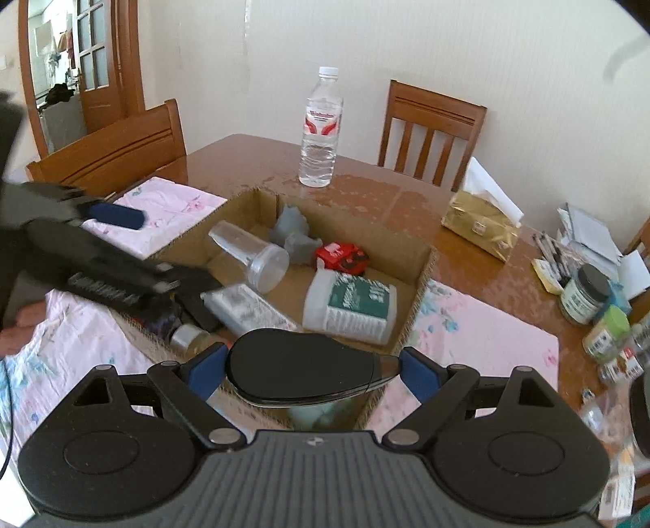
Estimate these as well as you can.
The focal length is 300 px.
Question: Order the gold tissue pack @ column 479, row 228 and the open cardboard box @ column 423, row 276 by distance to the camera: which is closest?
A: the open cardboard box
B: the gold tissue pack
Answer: A

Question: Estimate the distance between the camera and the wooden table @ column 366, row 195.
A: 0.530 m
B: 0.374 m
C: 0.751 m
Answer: A

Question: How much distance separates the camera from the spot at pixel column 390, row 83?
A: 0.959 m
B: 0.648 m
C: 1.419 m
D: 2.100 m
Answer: A

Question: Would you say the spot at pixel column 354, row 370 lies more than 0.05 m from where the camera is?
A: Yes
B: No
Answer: A

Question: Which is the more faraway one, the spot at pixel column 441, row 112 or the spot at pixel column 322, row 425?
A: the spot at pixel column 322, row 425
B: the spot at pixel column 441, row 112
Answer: B

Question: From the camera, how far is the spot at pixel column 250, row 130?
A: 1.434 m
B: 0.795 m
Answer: A

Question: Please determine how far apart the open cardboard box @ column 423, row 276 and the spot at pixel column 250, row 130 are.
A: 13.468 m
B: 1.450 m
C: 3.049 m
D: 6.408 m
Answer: B

